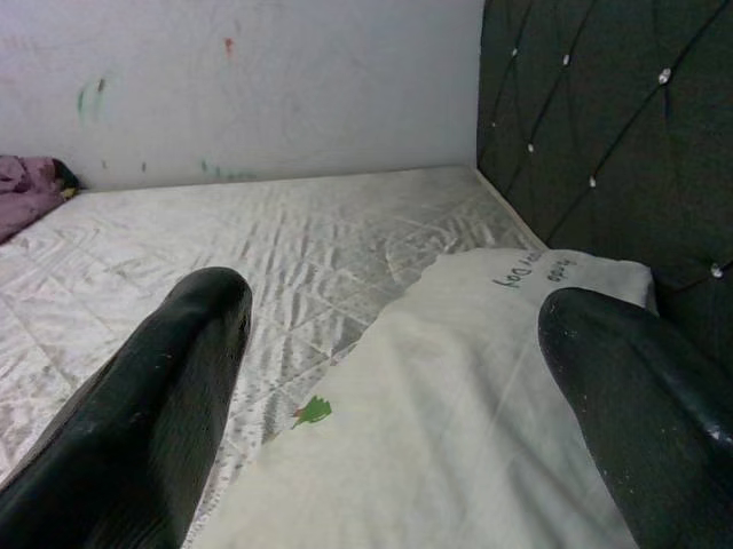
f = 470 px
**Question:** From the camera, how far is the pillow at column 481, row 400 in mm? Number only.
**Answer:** 371

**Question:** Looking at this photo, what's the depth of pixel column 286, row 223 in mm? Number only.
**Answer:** 1131

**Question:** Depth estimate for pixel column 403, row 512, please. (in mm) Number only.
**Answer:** 316

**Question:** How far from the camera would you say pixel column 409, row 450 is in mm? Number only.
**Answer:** 351

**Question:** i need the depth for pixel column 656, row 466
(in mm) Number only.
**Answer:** 68

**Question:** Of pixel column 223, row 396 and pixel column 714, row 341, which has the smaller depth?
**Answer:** pixel column 223, row 396

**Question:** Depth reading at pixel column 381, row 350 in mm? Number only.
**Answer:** 467

